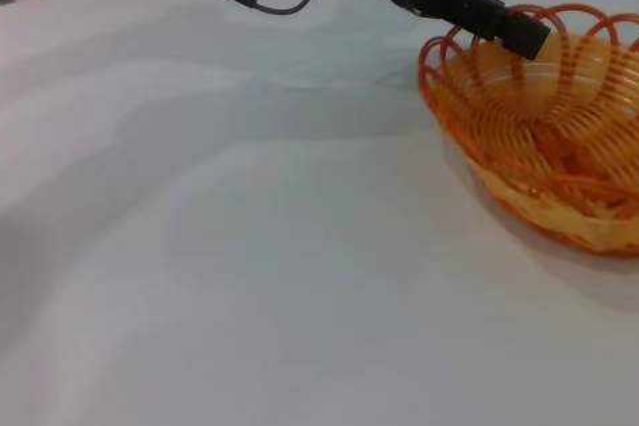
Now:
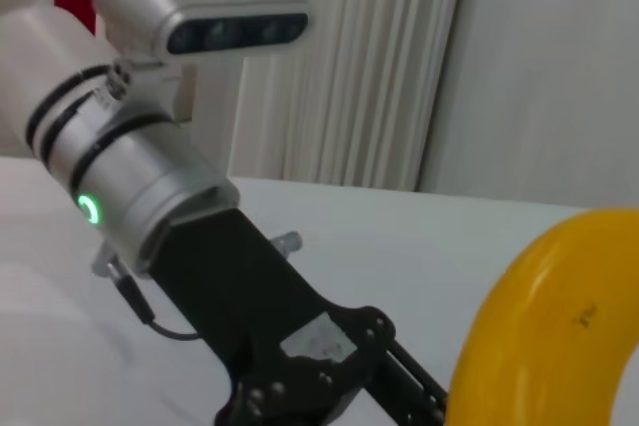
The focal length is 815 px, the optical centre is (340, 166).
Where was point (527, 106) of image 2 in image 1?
out of view
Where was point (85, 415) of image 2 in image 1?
[100, 139]
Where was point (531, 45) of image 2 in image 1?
out of view
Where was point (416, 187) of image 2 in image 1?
out of view
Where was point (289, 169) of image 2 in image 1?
hidden
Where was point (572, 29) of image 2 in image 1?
out of view
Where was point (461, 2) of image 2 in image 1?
out of view
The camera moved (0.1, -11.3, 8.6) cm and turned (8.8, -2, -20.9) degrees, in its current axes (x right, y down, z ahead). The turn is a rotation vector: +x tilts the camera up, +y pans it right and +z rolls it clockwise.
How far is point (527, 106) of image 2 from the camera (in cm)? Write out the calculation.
Same point in image 1: out of view, so can't triangulate
Depth by eye: about 148.4 cm
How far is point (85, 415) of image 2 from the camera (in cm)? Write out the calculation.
Same point in image 1: (100, 139)
Lens distortion: small
Without the rotation = (100, 139) rotated by (-8.8, 2, 20.9) degrees = (133, 183)
Disparity in y = 183 - 415 = -232 px
Pixels from centre = 183 - 166 = 17 px
Depth = (focal length * move down - pixels from centre * move ahead) / disparity = (815 * (-11.3) - 17 * 8.6) / (-232) = (-9209.5 - 146.2) / (-232) = -9355.7 / (-232) = 40.3 cm
